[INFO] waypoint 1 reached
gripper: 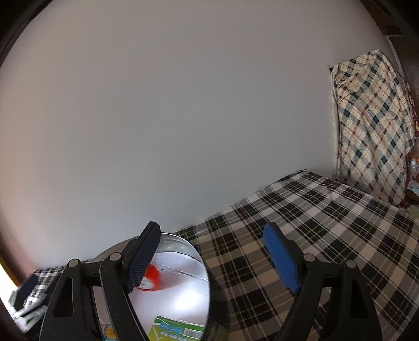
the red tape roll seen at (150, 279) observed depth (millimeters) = 202
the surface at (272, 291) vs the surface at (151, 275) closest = surface at (272, 291)
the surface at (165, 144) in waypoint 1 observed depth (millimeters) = 315
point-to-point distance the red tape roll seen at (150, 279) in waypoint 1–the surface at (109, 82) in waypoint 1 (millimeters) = 378
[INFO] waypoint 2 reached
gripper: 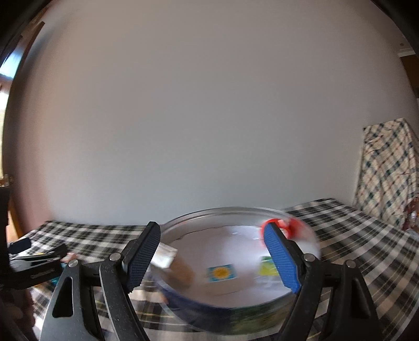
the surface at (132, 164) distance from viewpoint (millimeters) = 420
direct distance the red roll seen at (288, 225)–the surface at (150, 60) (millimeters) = 545
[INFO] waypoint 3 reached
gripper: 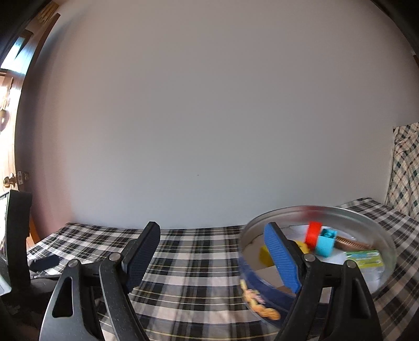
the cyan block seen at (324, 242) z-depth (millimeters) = 206
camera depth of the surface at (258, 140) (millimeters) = 369
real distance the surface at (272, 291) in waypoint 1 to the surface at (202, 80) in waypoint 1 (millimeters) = 382
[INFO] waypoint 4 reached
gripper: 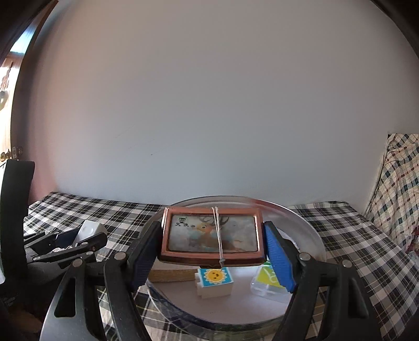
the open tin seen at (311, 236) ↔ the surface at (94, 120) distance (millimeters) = 593
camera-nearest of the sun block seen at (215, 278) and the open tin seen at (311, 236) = sun block
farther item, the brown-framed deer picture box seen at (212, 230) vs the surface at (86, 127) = surface at (86, 127)
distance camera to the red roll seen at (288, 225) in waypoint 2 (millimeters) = 270
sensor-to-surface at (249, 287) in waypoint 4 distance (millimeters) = 179
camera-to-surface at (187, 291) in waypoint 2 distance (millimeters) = 194
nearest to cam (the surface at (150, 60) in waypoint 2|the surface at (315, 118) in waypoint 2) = surface at (150, 60) in waypoint 2
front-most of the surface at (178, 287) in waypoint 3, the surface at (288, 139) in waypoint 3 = surface at (178, 287) in waypoint 3
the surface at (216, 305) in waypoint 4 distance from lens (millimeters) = 155
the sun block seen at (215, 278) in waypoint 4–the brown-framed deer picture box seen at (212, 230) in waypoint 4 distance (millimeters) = 104
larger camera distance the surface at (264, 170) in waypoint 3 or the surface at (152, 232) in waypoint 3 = surface at (264, 170) in waypoint 3
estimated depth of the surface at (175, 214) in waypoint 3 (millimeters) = 404
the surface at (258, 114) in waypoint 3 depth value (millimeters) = 356
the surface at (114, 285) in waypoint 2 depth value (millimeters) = 48
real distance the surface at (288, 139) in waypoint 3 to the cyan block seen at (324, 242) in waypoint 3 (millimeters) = 261
